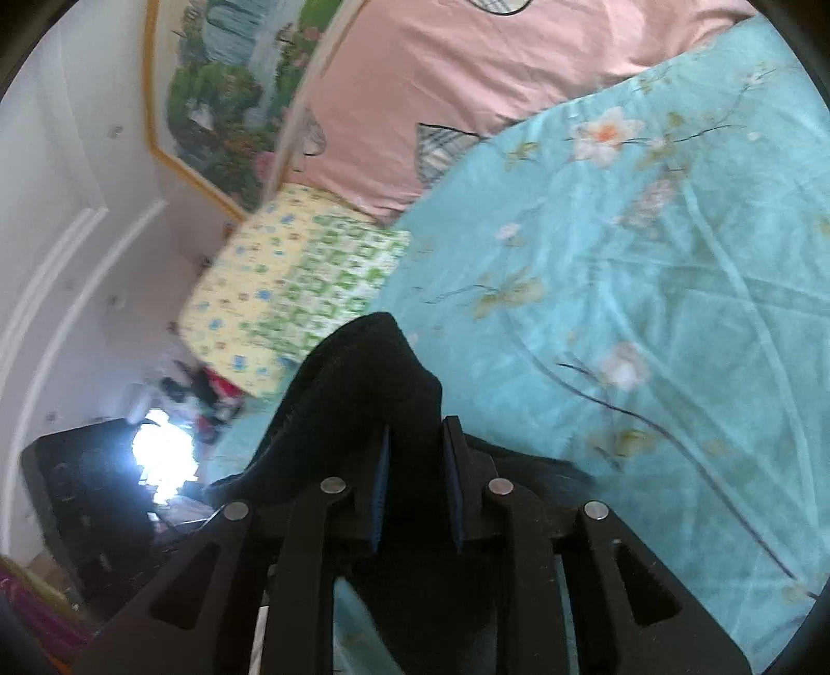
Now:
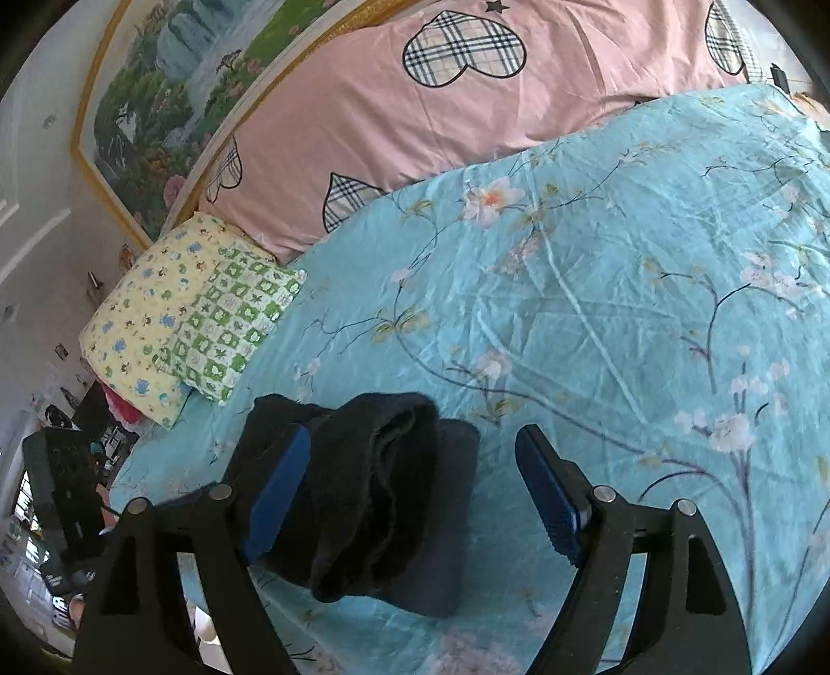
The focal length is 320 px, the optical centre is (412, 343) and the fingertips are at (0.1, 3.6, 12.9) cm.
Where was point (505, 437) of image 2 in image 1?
[625, 493]
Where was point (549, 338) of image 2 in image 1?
[703, 334]
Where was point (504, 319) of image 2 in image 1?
[638, 295]
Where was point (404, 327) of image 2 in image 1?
[511, 300]
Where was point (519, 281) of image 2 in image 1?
[657, 238]
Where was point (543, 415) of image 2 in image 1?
[684, 472]
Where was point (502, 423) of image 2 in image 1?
[624, 470]
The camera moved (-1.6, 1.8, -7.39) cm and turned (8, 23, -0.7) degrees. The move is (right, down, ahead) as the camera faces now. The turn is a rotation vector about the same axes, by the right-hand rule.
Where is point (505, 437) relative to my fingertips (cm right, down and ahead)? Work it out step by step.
In image 1: (625, 493)
Lens distortion: too large to triangulate
Depth: about 18.7 cm
Right of the camera: about 5.8 cm
Down from the camera: about 5.9 cm
Offset = (right, down, depth) - fingertips = (5.8, 5.9, 18.7) - (0.1, 3.6, 12.9) = (5.7, 2.3, 5.8) cm
Is that point where the fingertips would close? no
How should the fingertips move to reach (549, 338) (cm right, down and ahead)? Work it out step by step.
In image 1: (703, 334)
Lens distortion: noticeable, but triangulation still works here
With the camera's turn undone = (703, 334) rotated by (-8, -23, 0.7) degrees = (525, 379)
Disparity in y = 379 - 338 = 41 px
Pixels from centre = 379 - 343 = 36 px
Depth = (focal length * move down - pixels from centre * move ahead) / disparity = (320 * 1.8 - 36 * (-7.39)) / 41 = (576 - (-266.04)) / 41 = 842.04 / 41 = 20.5 cm
Right of the camera: about 9.4 cm
Down from the camera: about -0.4 cm
Offset = (right, down, depth) - fingertips = (9.4, -0.4, 20.5) - (0.1, 3.6, 12.9) = (9.3, -4.0, 7.6) cm
Is that point where the fingertips would close? no
